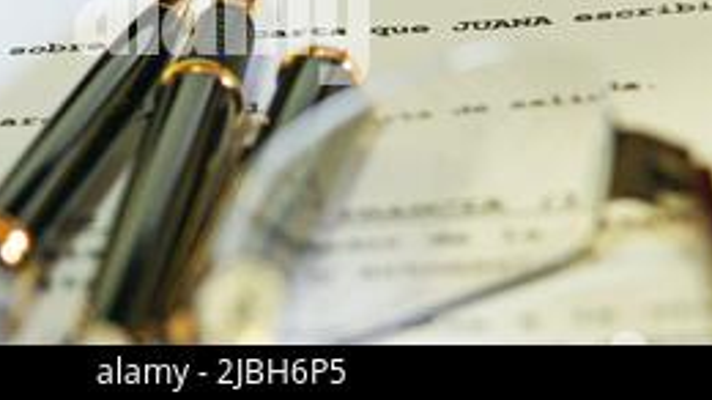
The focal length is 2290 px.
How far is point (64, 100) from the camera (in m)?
0.328
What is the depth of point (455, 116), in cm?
31.6
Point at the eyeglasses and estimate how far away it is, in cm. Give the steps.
Position in the image: (447, 204)
Edge pixels: (212, 247), (705, 165)
Apparent span = √((705 − 212)² + (247 − 165)²) = 500 px
True span ≈ 6.6 cm
Distance = focal length × true span / apparent span = 2290 × 6.6 / 500 = 30.2 cm
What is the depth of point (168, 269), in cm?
29.4
